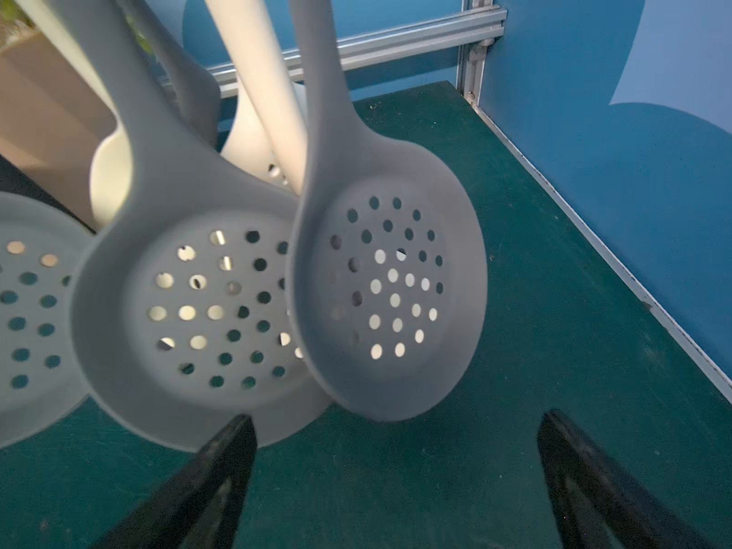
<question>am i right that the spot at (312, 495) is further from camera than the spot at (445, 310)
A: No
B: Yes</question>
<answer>B: Yes</answer>
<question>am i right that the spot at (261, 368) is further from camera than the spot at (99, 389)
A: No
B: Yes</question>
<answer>B: Yes</answer>
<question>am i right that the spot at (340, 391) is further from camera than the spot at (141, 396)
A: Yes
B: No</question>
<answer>B: No</answer>
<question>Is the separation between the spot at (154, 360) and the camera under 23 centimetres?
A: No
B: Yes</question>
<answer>B: Yes</answer>
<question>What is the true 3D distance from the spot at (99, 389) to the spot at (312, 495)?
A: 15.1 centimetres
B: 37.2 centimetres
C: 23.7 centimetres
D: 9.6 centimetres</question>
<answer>A: 15.1 centimetres</answer>
